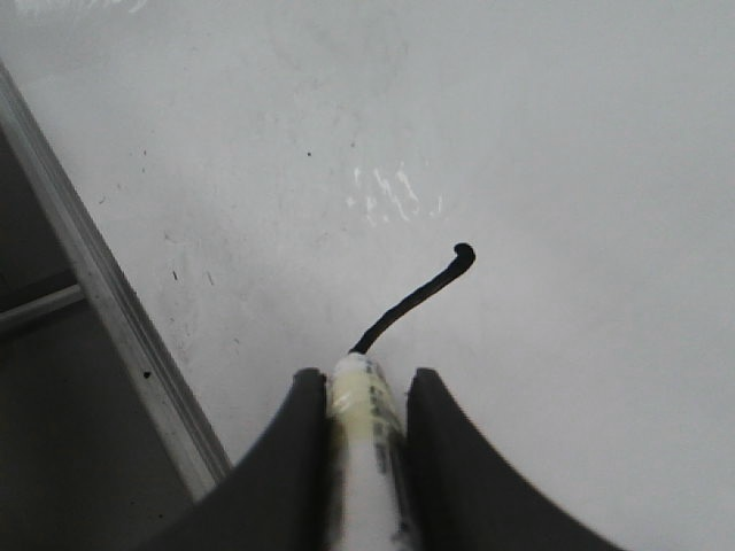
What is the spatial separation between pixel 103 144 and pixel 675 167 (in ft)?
0.764

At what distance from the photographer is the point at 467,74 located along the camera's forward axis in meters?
0.173

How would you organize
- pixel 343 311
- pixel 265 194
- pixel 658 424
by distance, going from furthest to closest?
pixel 265 194 → pixel 343 311 → pixel 658 424

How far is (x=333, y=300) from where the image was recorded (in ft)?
0.619

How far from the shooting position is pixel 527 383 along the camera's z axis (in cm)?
15.3

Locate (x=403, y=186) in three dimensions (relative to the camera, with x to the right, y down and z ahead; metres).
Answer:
(0.010, -0.025, 0.180)

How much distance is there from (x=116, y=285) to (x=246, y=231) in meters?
0.068

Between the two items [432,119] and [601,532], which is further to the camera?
[432,119]

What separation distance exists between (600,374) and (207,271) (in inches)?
5.70

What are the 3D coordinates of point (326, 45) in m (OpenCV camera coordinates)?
(-0.016, -0.078, 0.203)

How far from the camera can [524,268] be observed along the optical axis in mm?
157

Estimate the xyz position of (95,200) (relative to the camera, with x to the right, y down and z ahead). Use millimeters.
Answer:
(-124, -28, 255)

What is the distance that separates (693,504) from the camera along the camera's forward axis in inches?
5.10

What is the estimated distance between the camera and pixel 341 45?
0.199 metres

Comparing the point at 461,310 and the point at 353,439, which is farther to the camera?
the point at 461,310

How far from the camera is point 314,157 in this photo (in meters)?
0.200

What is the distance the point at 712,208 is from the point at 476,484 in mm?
100

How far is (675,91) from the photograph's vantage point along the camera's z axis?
0.467 ft

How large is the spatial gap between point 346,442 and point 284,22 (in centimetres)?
17.5

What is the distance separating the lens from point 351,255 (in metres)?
0.187

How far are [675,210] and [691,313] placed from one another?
25mm

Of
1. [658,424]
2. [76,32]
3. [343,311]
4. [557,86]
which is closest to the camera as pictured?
[658,424]

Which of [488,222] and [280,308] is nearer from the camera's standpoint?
[488,222]
